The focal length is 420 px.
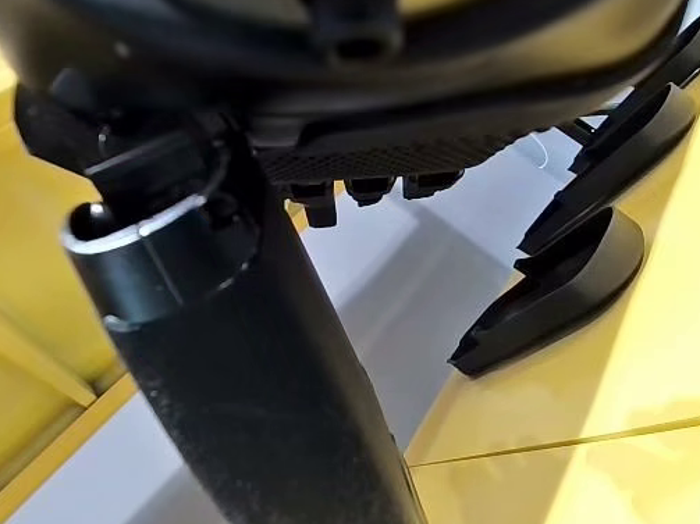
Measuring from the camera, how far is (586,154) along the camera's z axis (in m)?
0.731

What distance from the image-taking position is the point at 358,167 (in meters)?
0.076

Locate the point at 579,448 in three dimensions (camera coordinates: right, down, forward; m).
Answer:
(0.152, 0.125, 0.284)

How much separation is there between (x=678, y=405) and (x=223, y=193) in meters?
0.292

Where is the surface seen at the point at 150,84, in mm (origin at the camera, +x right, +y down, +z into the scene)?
(-23, -21, 48)

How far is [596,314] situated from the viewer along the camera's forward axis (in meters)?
0.403

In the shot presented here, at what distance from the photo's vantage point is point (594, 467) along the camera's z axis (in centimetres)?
26.0

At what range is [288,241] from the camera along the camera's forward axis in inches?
2.33

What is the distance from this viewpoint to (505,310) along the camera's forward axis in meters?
0.561

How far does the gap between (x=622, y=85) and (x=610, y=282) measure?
373 millimetres

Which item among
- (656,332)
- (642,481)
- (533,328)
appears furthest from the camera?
(533,328)

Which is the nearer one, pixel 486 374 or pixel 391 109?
pixel 391 109

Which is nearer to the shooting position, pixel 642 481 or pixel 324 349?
pixel 324 349

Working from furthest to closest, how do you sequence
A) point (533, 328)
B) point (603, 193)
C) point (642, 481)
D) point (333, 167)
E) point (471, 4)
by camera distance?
point (603, 193) > point (533, 328) > point (642, 481) > point (333, 167) > point (471, 4)

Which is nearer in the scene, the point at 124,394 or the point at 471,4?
the point at 471,4

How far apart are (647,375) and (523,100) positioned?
294mm

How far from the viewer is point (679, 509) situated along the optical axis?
19.8 centimetres

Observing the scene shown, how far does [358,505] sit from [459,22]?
7.8 cm

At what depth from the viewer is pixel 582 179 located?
0.635 meters

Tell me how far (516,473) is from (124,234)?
358 mm

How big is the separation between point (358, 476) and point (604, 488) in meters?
0.240

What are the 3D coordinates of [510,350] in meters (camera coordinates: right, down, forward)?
(0.180, 0.102, 0.483)

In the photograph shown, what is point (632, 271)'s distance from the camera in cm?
39.0
